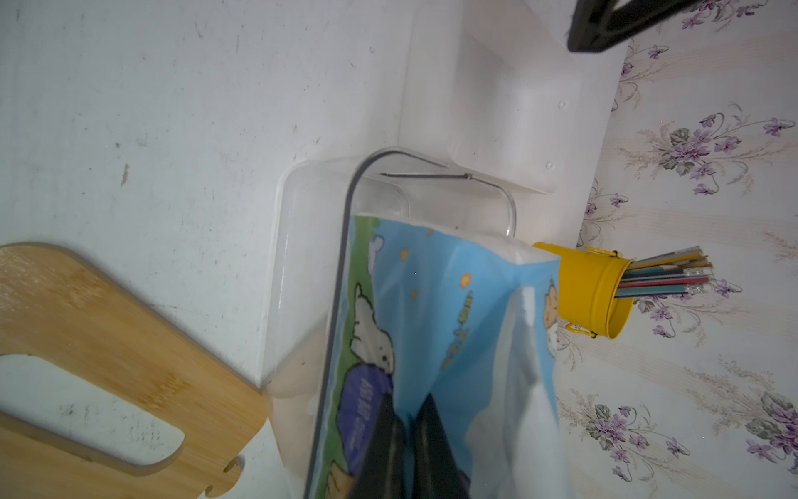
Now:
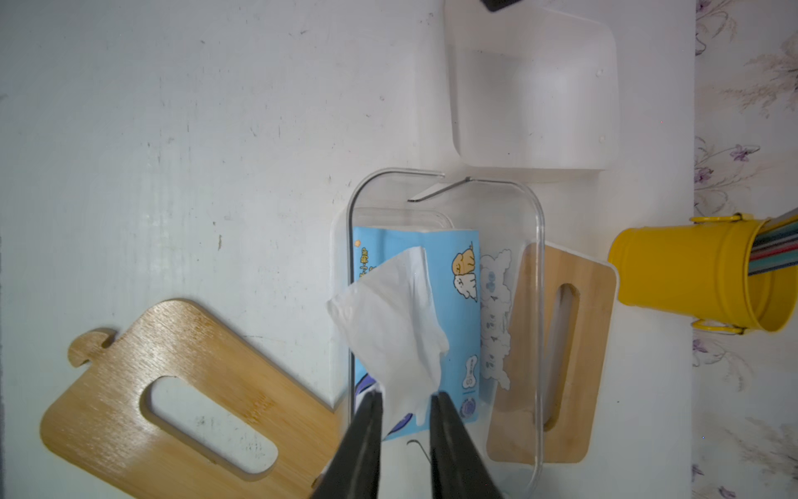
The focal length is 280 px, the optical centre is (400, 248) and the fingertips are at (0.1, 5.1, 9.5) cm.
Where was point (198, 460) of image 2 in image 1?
[64, 460]
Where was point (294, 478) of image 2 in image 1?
[204, 465]
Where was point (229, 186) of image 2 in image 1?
[152, 98]
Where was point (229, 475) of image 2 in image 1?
[112, 473]
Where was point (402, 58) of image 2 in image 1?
[402, 15]
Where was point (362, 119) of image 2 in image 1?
[344, 66]
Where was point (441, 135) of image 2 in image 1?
[436, 120]
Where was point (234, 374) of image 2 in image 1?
[133, 351]
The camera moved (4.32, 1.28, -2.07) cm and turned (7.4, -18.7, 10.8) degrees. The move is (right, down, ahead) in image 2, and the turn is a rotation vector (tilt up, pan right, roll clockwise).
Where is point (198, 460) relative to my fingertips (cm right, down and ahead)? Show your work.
In image 1: (64, 460)
Lens distortion: small
Without the rotation = (64, 460) rotated by (-7.4, 18.7, -10.8) degrees = (244, 502)
Shift in x = 244 − 198 = 46 px
Pixels from centre = 244 − 400 = -156 px
Depth = (focal length × move right − pixels from centre × move ahead) / shift = (280 × 4.32 − (-156) × (-2.07)) / 46 = (1209.6 − 322.92) / 46 = 886.68 / 46 = 19.3 cm
Right of the camera ≈ -14.0 cm
Down from the camera ≈ 13.7 cm
From the fingertips = (right, down, depth) − fingertips = (-14.0, 13.7, 19.3) − (0.1, 5.1, 9.5) = (-14.1, 8.6, 9.8) cm
Would the fingertips close on that exact spot? no
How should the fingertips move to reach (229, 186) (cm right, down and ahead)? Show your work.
In image 1: (152, 98)
Lens distortion: small
Without the rotation = (152, 98) rotated by (-7.4, 18.7, -10.8) degrees = (274, 195)
Shift in x = 274 − 229 = 45 px
Pixels from centre = 274 − 400 = -126 px
Depth = (focal length × move right − pixels from centre × move ahead) / shift = (280 × 4.32 − (-126) × (-2.07)) / 45 = (1209.6 − 260.82) / 45 = 948.78 / 45 = 21.1 cm
Right of the camera ≈ -12.9 cm
Down from the camera ≈ -4.4 cm
From the fingertips = (right, down, depth) − fingertips = (-12.9, -4.4, 21.1) − (0.1, 5.1, 9.5) = (-13.0, -9.5, 11.6) cm
Would the fingertips close on that exact spot? no
